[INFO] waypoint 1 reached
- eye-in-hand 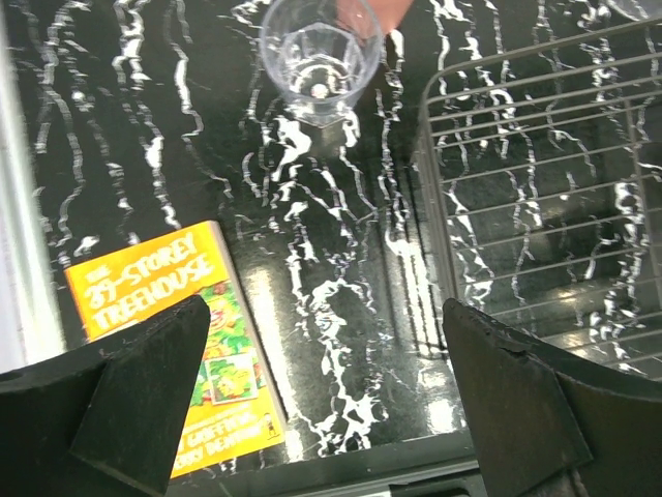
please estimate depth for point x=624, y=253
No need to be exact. ~37 centimeters
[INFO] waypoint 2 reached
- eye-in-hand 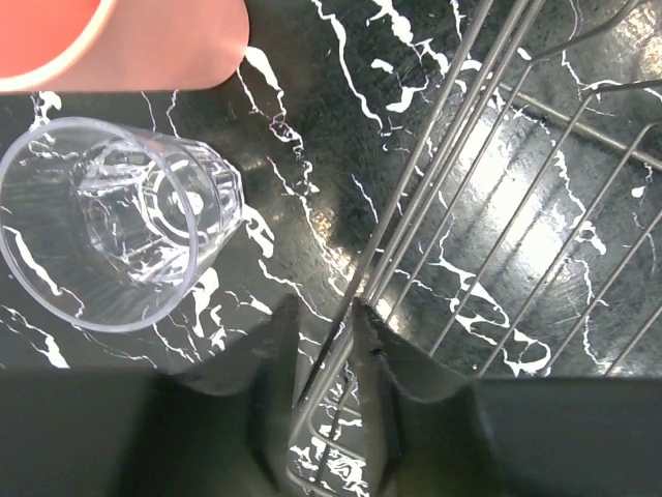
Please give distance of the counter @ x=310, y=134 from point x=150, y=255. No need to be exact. ~11 centimeters
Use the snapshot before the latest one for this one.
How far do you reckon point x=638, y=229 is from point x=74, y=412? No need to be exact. ~45 centimeters
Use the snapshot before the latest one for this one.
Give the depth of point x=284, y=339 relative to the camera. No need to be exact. ~37 centimeters
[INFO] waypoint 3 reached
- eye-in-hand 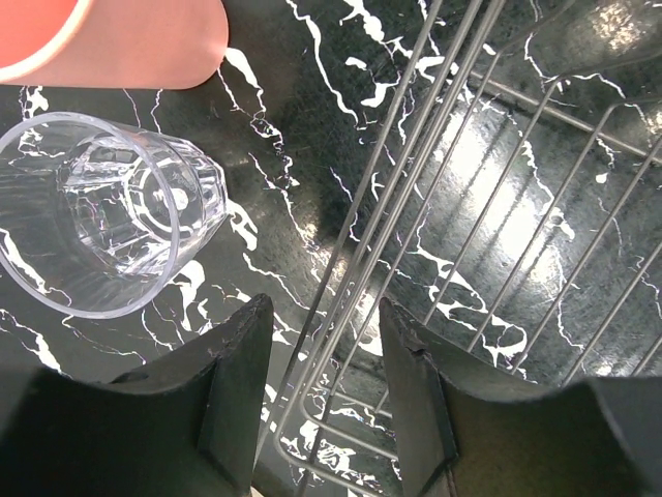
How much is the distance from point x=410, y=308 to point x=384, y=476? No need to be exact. ~13 centimeters
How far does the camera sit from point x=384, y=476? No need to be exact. ~29 centimeters
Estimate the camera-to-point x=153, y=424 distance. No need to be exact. ~5 centimeters
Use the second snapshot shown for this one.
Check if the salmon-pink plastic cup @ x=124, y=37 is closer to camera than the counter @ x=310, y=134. yes
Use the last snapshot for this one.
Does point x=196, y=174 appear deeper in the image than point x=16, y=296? no
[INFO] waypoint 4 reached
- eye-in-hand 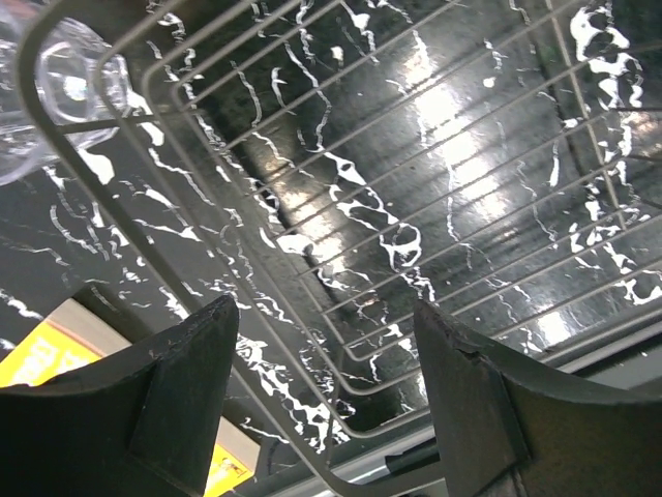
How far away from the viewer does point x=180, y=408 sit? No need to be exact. ~9 centimeters
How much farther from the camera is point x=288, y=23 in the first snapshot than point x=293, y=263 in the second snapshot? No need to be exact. 5 centimeters
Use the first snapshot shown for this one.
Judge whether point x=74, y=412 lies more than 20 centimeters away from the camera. no
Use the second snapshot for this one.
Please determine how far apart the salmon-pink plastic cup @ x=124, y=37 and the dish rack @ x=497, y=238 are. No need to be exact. ~20 centimeters
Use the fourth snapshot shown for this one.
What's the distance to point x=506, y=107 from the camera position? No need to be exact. ~24 centimeters
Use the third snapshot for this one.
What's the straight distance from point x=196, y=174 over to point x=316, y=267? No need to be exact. ~9 centimeters
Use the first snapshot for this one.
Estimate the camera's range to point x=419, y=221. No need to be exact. ~37 centimeters
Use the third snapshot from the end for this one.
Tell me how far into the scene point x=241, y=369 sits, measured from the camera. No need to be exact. ~8 centimeters
